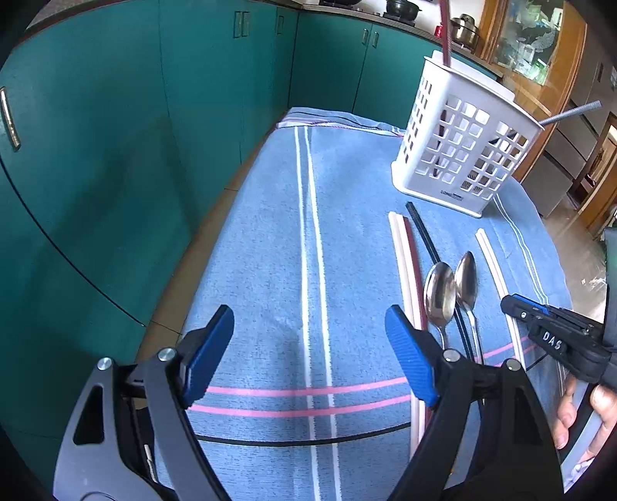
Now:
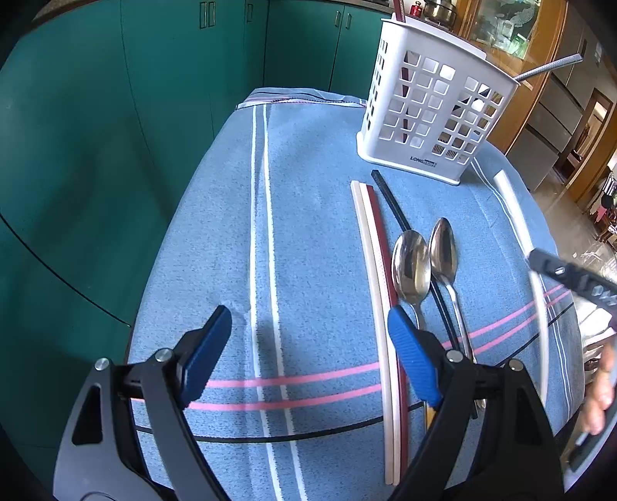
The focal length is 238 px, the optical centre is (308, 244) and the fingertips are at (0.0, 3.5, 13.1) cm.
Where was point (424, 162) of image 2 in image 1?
[452, 196]
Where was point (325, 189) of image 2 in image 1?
[367, 218]
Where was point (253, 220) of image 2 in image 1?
[304, 244]
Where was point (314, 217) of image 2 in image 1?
[357, 245]
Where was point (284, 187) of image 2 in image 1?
[330, 213]
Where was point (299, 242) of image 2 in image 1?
[346, 268]
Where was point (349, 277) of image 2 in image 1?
[388, 301]
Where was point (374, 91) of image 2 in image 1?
[414, 127]
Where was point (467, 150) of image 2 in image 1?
[491, 187]
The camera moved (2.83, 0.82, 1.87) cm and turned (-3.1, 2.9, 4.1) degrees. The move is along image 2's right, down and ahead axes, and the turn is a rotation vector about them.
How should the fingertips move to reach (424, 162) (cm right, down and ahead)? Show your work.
Same point in image 1: (452, 196)
Lens distortion: too large to triangulate
Depth ≈ 23.6 cm
Right of the camera ≈ 13.2 cm
Down from the camera ≈ -9.3 cm
Offset = (right, down, depth) − fingertips = (13.2, -9.3, 23.6) − (0.0, 3.5, 13.1) = (13.2, -12.8, 10.5) cm
If I closed now, would that point be between the fingertips? no
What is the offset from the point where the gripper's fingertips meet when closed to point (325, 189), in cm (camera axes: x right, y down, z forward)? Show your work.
Same point in image 1: (367, 218)
Lens distortion: small
With the camera's turn undone = (367, 218) rotated by (3.1, -2.9, -4.1) degrees = (352, 202)
Disparity in x = 352 − 325 = 27 px
Pixels from centre = 352 − 308 = 44 px
Depth = (focal length × move right − pixels from centre × move ahead) ÷ disparity = (238 × 2.83 − 44 × 1.87) ÷ 27 = (673.54 − 82.28) ÷ 27 = 591.26 ÷ 27 = 21.9 cm
Right of the camera = (x − centre x) × depth ÷ focal length = (325 − 308) × 21.9 ÷ 238 = 1.6 cm
Down from the camera = (y − centre y) × depth ÷ focal length = (189 − 244) × 21.9 ÷ 238 = -5.1 cm
Offset = (right, down, depth) − fingertips = (1.6, -5.1, 21.9) − (0.0, 3.5, 13.1) = (1.6, -8.6, 8.8) cm
If I closed now, would that point be between the fingertips? no
